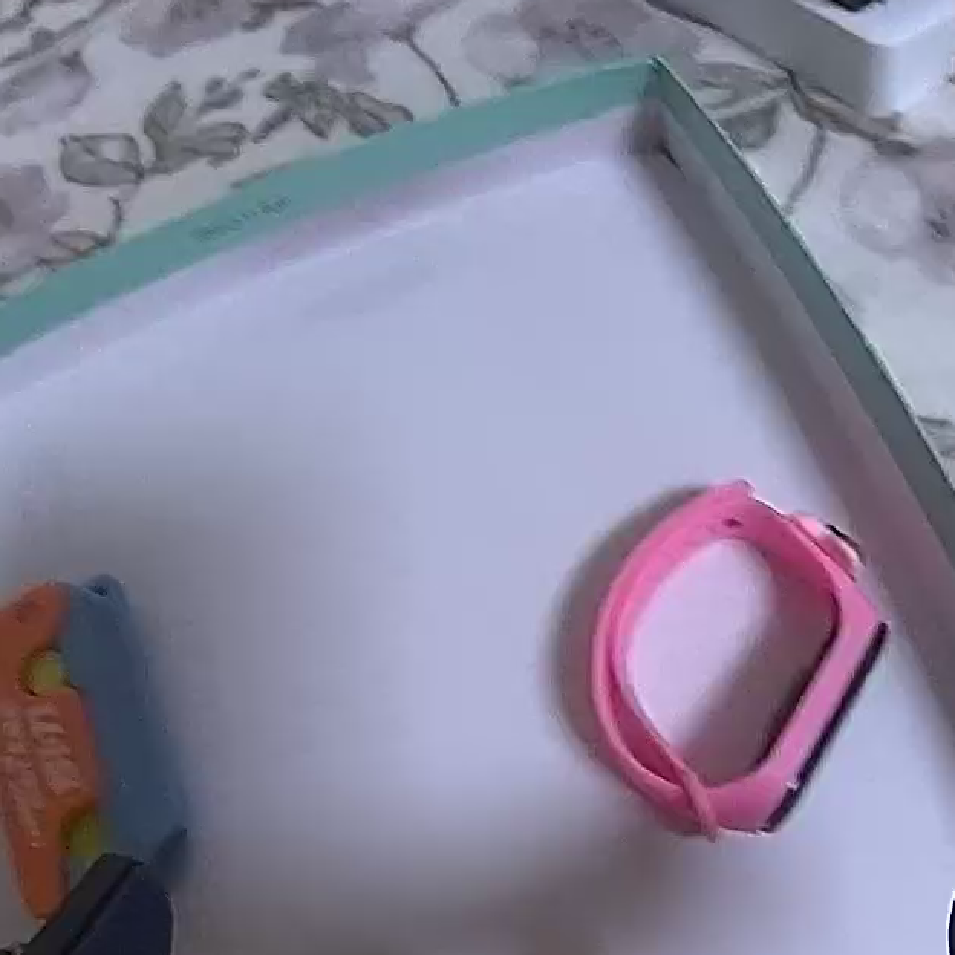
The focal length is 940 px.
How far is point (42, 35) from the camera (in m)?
0.321
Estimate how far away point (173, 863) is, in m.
0.175
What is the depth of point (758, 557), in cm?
18.8
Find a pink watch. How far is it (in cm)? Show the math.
Pixel: (804, 548)
Endpoints: (605, 592), (838, 724)
Size in pixels = sqrt((838 - 605)^2 + (724 - 592)^2) = 268 px
Physical size: about 4.9 cm
Distance from the camera = focal length * physical size / size in pixels = 940 * 4.9 / 268 = 17.2 cm
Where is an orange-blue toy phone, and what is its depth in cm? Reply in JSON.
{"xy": [80, 755], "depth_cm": 16.7}
